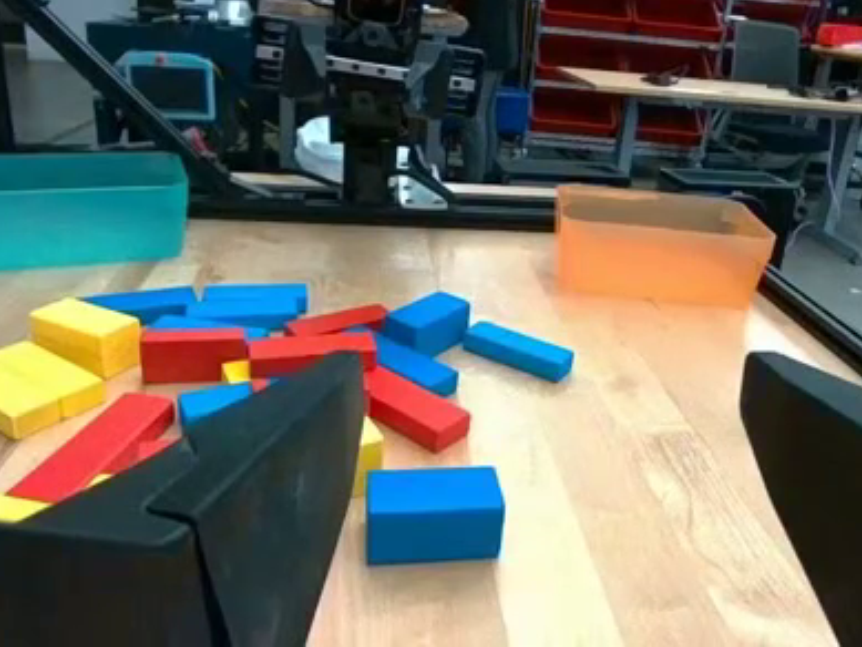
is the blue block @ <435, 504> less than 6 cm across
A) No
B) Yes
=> B)
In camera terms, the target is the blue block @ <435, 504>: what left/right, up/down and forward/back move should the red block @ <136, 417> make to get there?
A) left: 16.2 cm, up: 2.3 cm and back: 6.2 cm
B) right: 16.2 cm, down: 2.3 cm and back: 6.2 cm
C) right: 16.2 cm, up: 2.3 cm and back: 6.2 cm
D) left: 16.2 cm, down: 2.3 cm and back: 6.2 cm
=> B)
